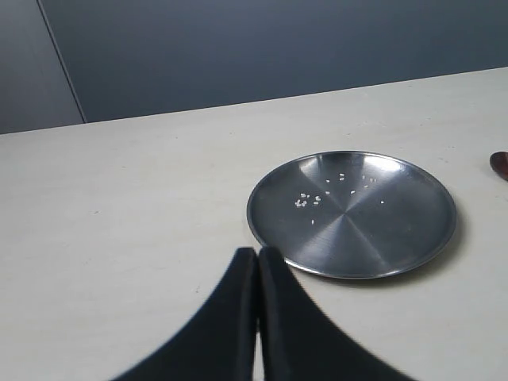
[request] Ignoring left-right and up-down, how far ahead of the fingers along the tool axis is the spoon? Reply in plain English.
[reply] Roughly 0.316 m.
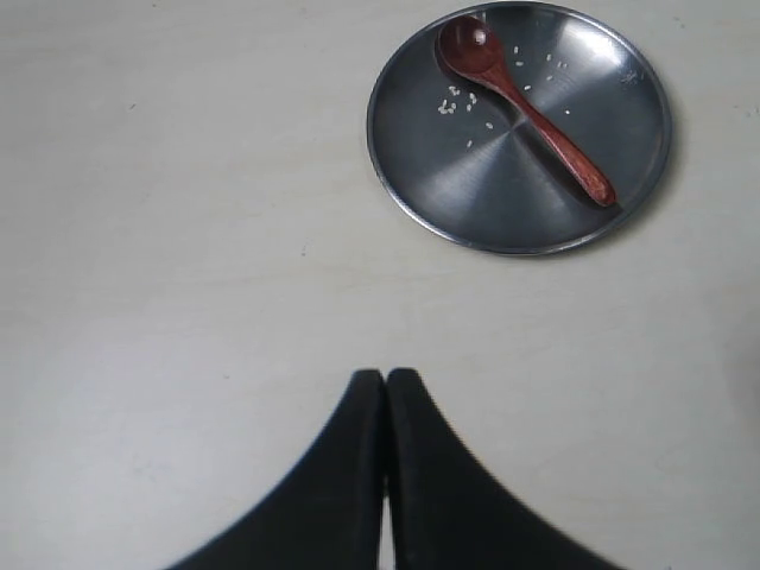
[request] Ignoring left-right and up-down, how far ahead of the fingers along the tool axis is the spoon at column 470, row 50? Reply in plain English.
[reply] Roughly 0.355 m.
